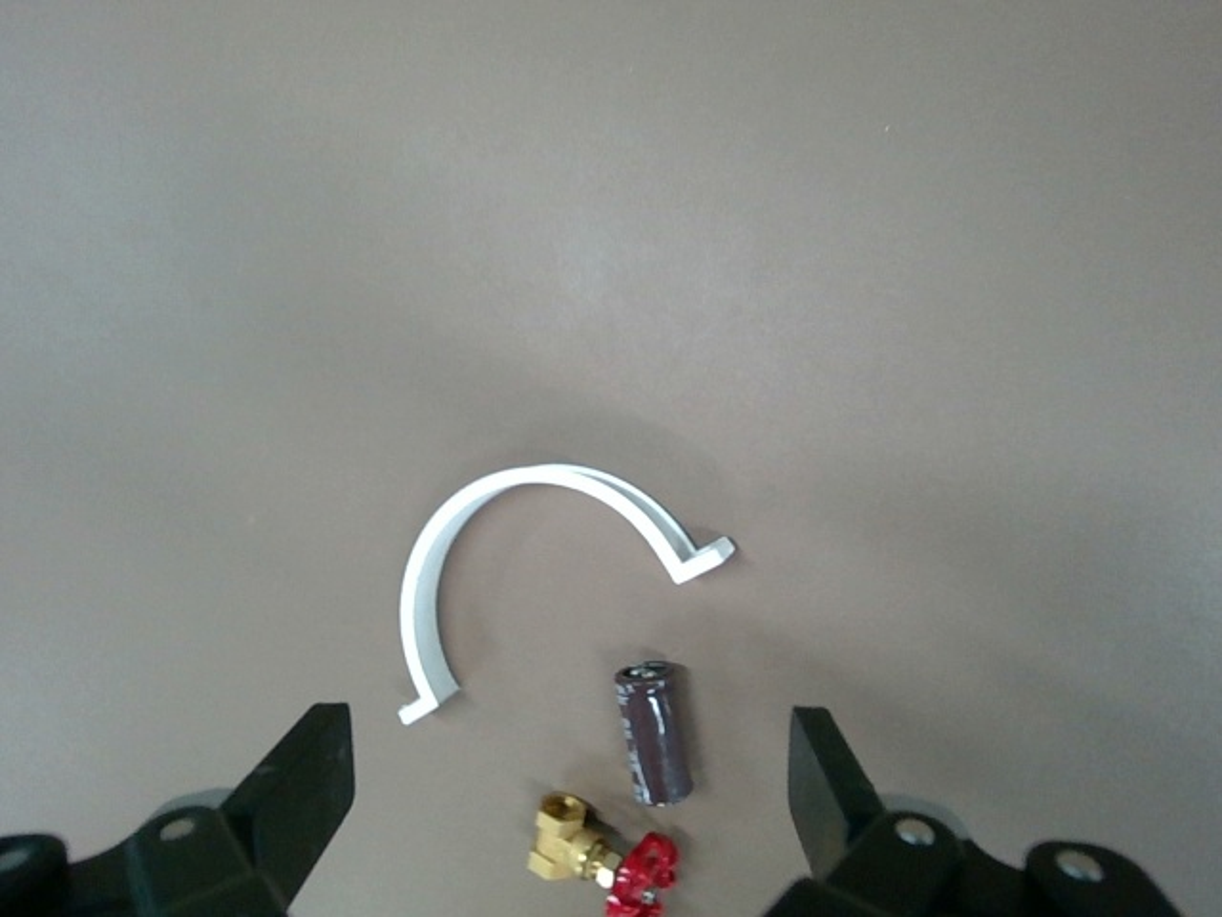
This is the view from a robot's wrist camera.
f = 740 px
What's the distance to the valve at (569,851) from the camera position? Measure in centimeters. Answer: 36.8
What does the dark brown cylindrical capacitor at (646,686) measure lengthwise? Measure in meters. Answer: 0.067
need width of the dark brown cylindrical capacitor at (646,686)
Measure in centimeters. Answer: 2.6
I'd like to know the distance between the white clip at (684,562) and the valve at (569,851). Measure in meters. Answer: 0.161
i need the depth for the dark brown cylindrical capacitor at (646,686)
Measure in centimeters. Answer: 34.9
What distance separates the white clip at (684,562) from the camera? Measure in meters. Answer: 0.339
